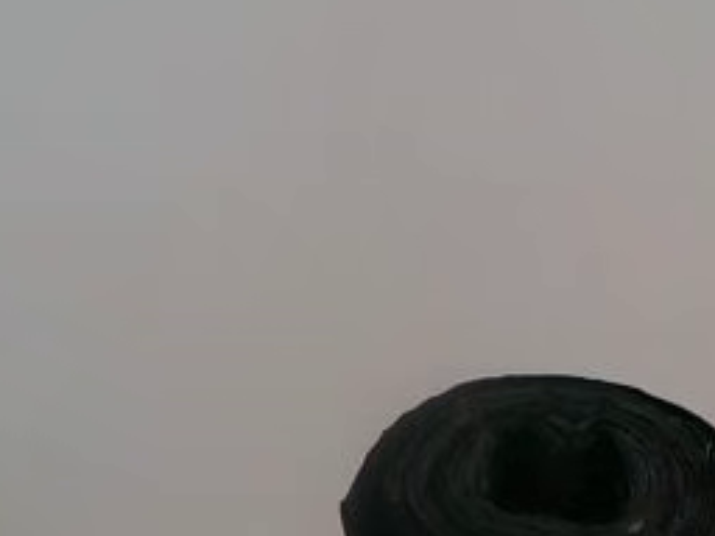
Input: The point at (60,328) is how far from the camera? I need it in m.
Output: Estimated at 0.351 m.
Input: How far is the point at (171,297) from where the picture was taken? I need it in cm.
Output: The depth is 36.5 cm.
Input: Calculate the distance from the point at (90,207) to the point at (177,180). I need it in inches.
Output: It comes to 1.1 in.
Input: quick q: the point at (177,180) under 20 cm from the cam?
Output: nope
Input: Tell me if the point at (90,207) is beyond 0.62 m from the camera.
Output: nope
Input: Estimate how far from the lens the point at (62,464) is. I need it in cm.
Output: Estimated at 35.8 cm.
